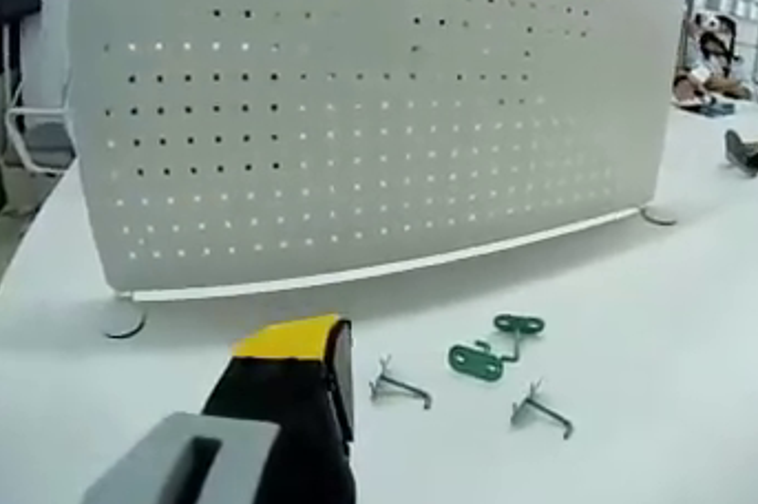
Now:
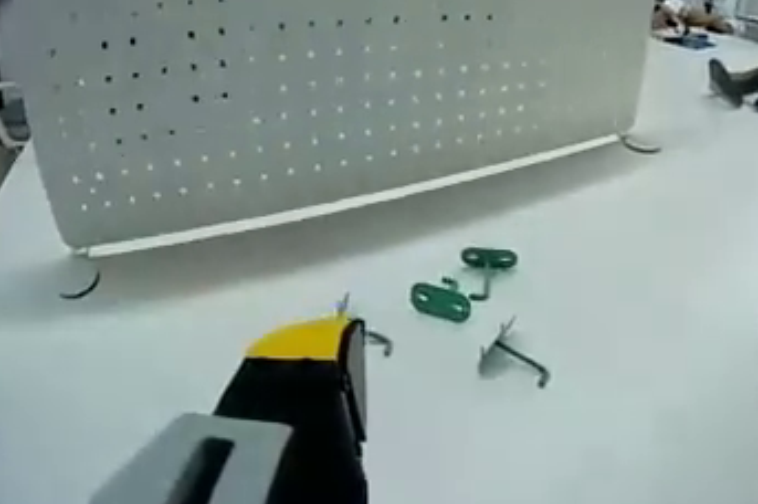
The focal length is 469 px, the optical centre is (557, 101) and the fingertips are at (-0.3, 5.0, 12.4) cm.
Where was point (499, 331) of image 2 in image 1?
[529, 390]
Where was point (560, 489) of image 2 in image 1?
out of view
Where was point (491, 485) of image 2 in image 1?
out of view
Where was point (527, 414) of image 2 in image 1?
[552, 466]
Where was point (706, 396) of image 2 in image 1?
[714, 449]
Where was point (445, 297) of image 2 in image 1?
[479, 358]
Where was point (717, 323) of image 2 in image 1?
[725, 384]
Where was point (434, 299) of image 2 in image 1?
[469, 360]
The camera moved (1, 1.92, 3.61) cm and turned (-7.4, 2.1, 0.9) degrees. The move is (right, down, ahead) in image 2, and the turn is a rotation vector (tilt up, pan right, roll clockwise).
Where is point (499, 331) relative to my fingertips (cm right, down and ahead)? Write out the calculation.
In image 1: (529, 390)
Lens distortion: too large to triangulate
Depth ≈ 29.5 cm
Right of the camera ≈ -4.0 cm
Down from the camera ≈ 15.9 cm
Offset = (right, down, depth) − fingertips = (-4.0, 15.9, 29.5) − (-0.3, 5.0, 12.4) = (-3.7, 10.9, 17.1) cm
Between the fingers? no
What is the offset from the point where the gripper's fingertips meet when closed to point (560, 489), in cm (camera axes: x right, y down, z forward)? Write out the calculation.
In image 1: out of view, so can't triangulate
Depth ≈ 18.0 cm
Right of the camera ≈ 0.1 cm
Down from the camera ≈ 20.0 cm
Offset = (right, down, depth) − fingertips = (0.1, 20.0, 18.0) − (-0.3, 5.0, 12.4) = (0.4, 15.0, 5.6) cm
Between the fingers? no
